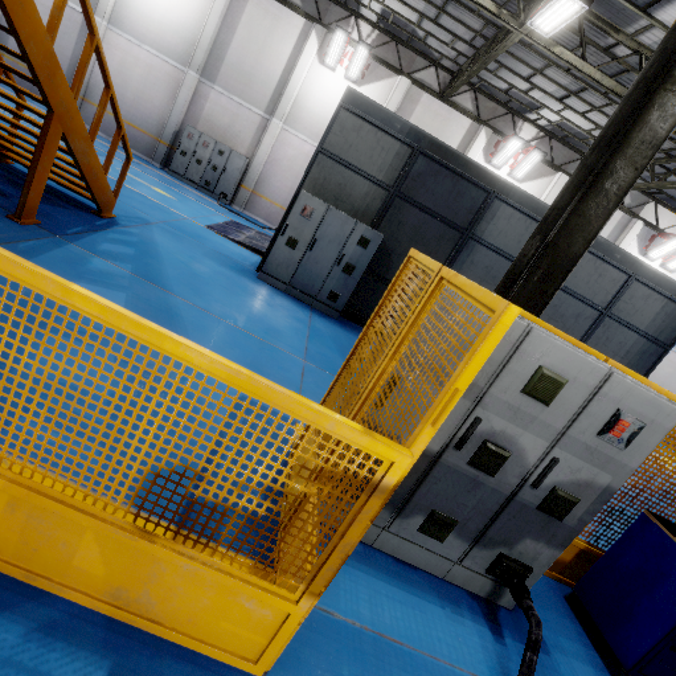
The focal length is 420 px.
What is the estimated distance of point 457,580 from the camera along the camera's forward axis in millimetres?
3726

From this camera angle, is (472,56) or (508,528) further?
(472,56)

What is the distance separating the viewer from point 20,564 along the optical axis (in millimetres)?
2004

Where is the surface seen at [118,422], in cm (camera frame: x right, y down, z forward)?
(-95, 36, 179)

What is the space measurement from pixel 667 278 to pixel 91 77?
70.5 feet

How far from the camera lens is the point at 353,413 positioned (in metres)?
2.85

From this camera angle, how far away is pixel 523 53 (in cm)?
1367

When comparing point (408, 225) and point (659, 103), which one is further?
point (408, 225)

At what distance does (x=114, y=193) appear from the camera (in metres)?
7.83

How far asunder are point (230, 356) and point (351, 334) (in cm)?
444

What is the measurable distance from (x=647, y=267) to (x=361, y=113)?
7.61m

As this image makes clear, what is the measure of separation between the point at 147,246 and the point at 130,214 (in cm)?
191

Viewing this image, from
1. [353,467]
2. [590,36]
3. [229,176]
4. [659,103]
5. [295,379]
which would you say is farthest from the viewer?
[229,176]

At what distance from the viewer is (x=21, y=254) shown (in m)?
4.80

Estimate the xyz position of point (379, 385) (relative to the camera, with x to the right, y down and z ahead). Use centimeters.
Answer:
(25, 30, 275)

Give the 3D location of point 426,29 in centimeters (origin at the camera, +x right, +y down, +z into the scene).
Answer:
(317, -1123, 1525)

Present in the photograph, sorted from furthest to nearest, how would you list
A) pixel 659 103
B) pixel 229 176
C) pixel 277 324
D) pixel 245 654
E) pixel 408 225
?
pixel 229 176 → pixel 408 225 → pixel 277 324 → pixel 659 103 → pixel 245 654

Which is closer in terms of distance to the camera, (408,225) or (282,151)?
(408,225)

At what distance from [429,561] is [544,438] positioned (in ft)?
4.64

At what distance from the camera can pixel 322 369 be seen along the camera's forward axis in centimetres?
659

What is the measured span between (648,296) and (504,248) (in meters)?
3.78

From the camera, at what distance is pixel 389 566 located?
11.5 feet

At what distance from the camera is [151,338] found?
5.39 ft
